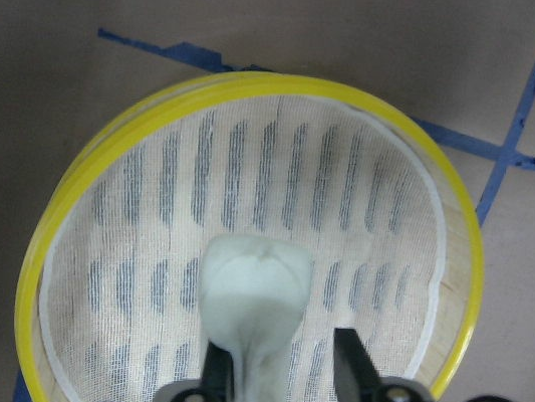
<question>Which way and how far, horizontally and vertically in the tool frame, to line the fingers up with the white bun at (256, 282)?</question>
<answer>It's 0.009 m left and 0.023 m up in the gripper's frame.</answer>
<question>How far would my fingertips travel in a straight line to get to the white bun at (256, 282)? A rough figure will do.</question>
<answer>Around 1 inch to the white bun at (256, 282).</answer>
